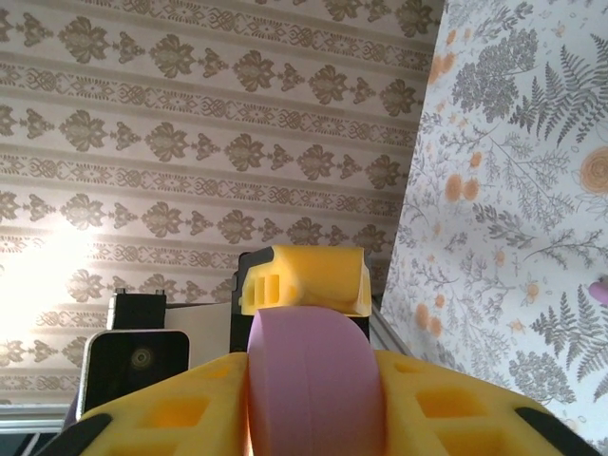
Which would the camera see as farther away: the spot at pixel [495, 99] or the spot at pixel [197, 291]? spot at pixel [197, 291]
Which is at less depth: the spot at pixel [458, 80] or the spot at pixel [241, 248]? spot at pixel [458, 80]
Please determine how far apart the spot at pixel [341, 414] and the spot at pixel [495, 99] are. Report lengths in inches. 19.2
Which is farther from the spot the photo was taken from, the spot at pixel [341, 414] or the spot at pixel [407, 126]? spot at pixel [407, 126]
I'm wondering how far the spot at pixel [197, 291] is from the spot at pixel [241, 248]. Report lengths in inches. 4.9
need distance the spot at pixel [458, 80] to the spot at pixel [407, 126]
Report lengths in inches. 7.1
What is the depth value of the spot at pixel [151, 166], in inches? 25.8
